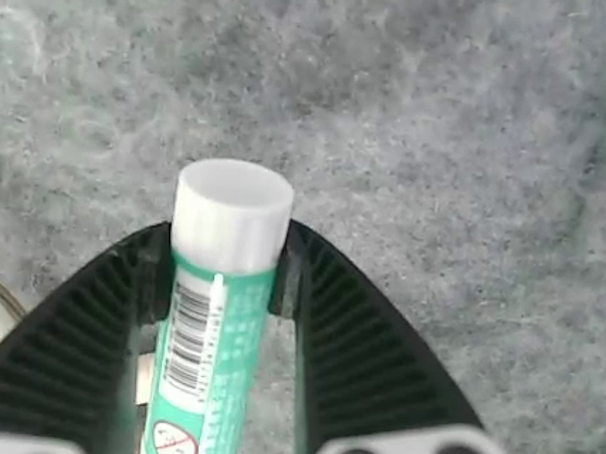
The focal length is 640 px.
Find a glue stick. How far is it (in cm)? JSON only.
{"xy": [233, 203], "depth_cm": 11.3}
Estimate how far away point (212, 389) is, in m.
0.121
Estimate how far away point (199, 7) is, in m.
0.141
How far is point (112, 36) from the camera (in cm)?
14.5
